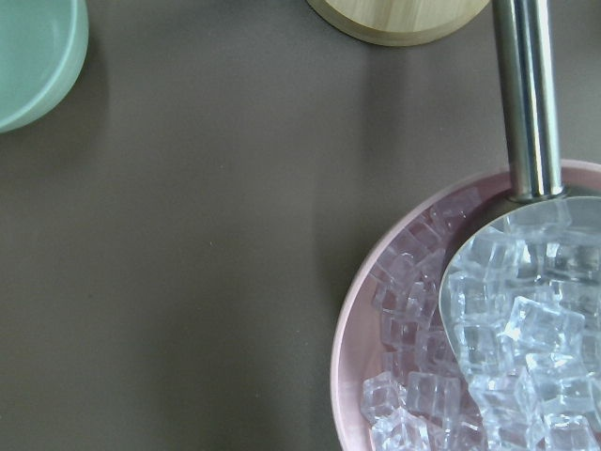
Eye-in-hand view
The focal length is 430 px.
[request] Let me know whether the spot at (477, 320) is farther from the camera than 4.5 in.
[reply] yes
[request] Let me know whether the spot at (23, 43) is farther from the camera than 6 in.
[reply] yes
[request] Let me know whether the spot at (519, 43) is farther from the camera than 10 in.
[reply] no
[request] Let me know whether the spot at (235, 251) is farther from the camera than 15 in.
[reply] no
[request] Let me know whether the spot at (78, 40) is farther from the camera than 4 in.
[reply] yes
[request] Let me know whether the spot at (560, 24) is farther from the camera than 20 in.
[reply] no
